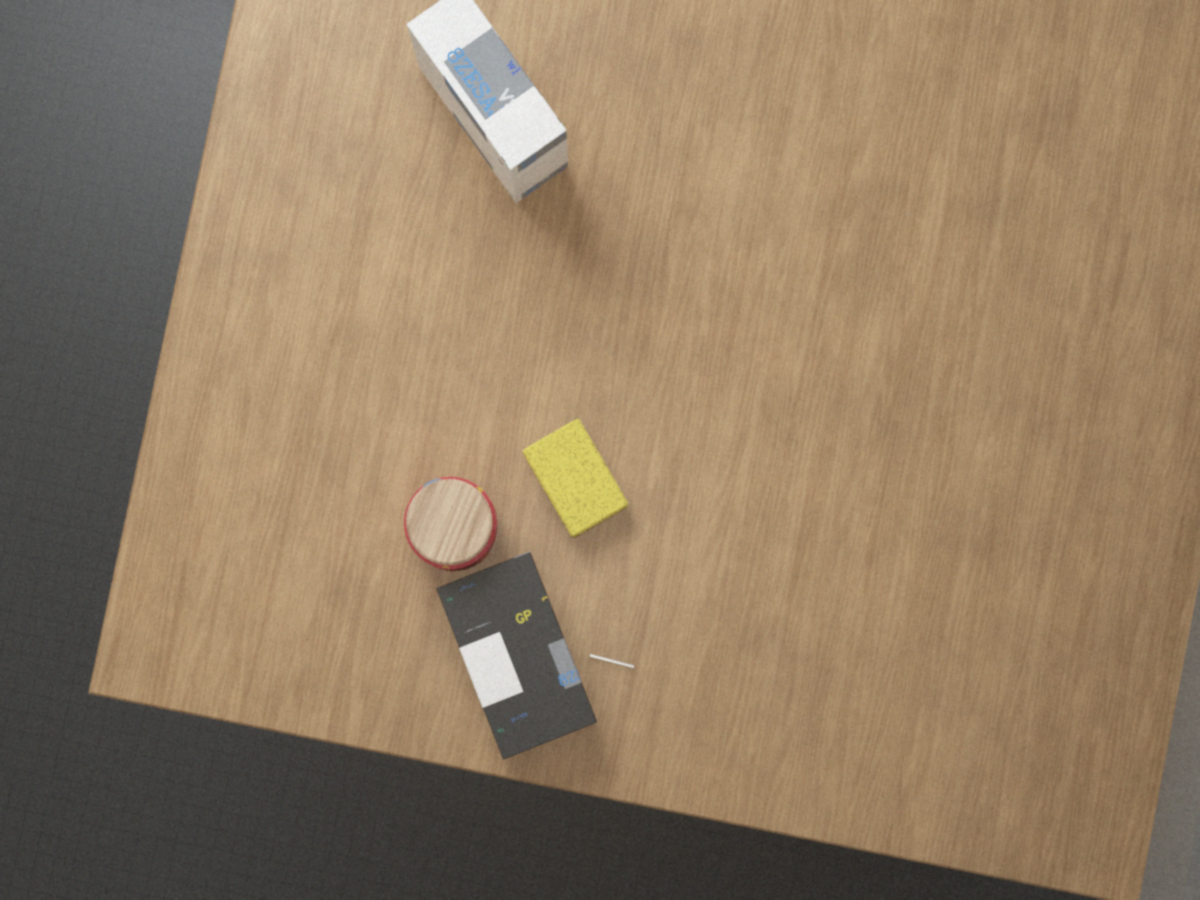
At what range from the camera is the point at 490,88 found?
8.798 feet

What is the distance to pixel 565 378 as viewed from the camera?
286.5cm

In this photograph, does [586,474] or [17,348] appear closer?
[586,474]

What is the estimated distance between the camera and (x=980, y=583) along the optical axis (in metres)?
2.853

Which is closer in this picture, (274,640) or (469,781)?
(274,640)

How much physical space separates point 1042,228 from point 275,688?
2.725 ft

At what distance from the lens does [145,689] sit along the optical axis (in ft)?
9.331

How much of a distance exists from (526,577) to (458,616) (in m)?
0.071

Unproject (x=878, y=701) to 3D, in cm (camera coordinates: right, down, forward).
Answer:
(25.7, 23.2, 284.5)

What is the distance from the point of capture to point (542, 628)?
109.66 inches

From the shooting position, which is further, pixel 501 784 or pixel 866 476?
pixel 501 784

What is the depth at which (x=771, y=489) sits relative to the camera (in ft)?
9.377

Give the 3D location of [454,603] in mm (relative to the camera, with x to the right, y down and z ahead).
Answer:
(-132, 139, 2787)

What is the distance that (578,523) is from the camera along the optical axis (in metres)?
2.824

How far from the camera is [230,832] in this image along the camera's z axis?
3.691 metres

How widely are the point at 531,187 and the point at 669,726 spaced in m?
0.513

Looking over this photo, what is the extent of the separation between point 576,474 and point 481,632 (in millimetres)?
171

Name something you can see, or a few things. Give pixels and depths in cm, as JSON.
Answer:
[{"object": "jar", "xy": [451, 524], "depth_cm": 275.8}, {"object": "sponge", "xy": [575, 478], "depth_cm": 282.7}]
